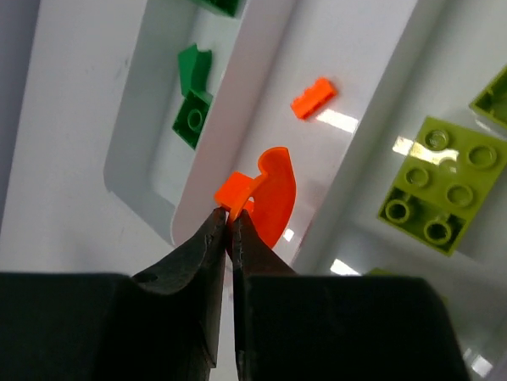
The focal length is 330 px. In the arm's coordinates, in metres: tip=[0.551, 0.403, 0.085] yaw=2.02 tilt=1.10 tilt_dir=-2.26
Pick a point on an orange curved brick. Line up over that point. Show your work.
Orange curved brick: at (269, 196)
Where the gripper would land: (294, 213)
Offset right in the image: about 0.016 m, ignoring height (the point only appears left of the landing spot because of the viewpoint)
Offset up in the image: about 0.009 m
Image right, in the arm's axes = (cos(yaw), sin(yaw)) = (cos(2.02), sin(2.02)) = (-0.434, 0.901)
Image up, in the arm's axes = (-sin(yaw), cos(yaw)) = (-0.901, -0.434)
Move = offset right * image right + offset up * image up = 0.016 * (-0.434, 0.901) + 0.009 * (-0.901, -0.434) = (-0.015, 0.011) m
New position = tip + move = (0.551, 0.403) + (-0.015, 0.011) = (0.536, 0.414) m
Length of the move = sqrt((-0.015)^2 + 0.011^2) = 0.019 m
Lined up to begin with (within 0.02 m)? 0.019 < 0.02, so yes
